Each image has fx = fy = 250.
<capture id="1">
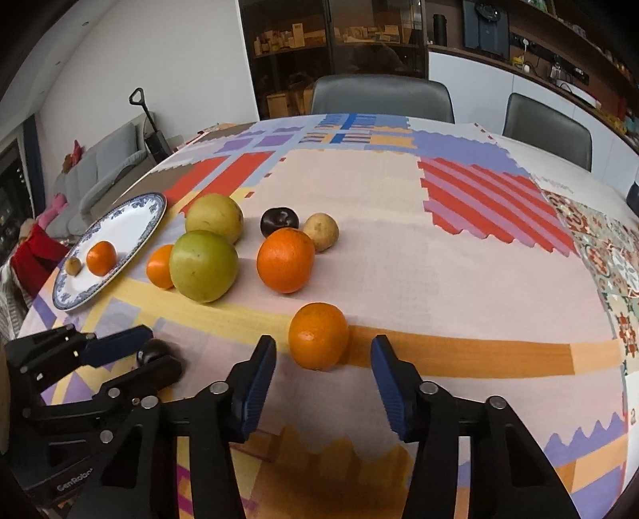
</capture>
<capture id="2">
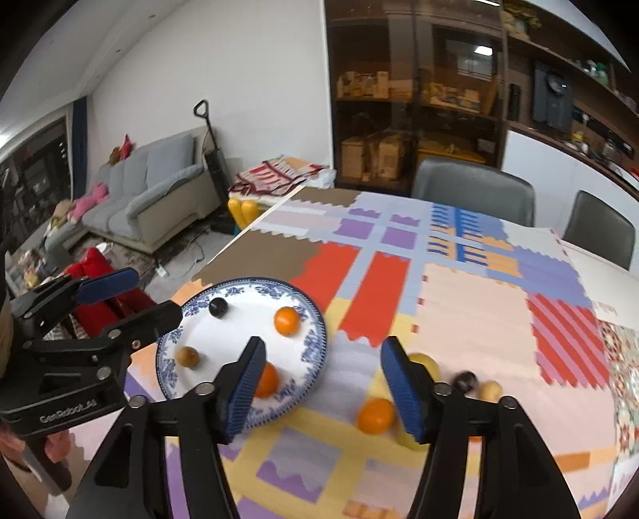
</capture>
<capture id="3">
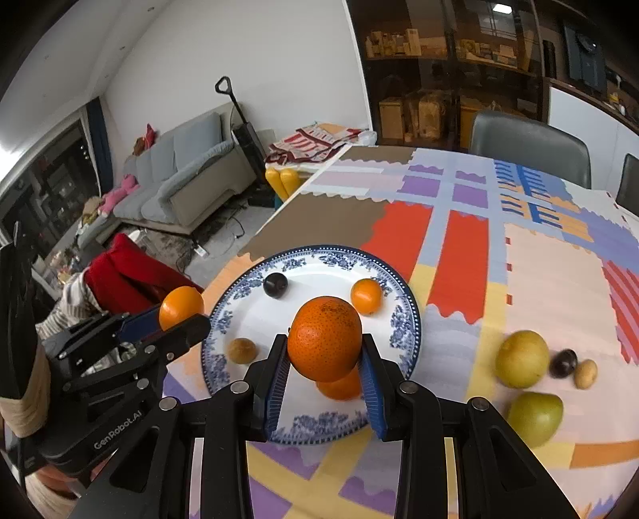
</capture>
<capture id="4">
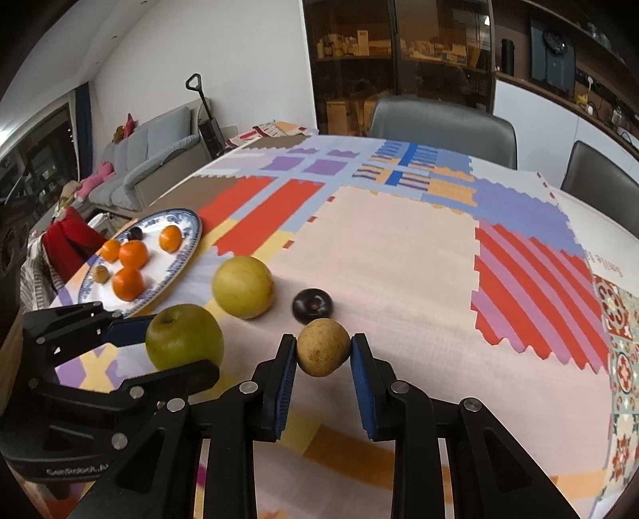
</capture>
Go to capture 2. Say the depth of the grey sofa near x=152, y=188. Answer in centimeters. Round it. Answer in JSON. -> {"value_cm": 135}
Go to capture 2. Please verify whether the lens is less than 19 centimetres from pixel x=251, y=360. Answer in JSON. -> {"value": true}
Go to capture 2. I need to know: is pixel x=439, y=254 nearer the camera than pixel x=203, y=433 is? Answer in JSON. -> {"value": false}
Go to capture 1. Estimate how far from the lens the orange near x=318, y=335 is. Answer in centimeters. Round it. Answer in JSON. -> {"value_cm": 11}
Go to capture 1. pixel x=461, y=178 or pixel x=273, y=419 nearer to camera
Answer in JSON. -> {"value": "pixel x=273, y=419"}
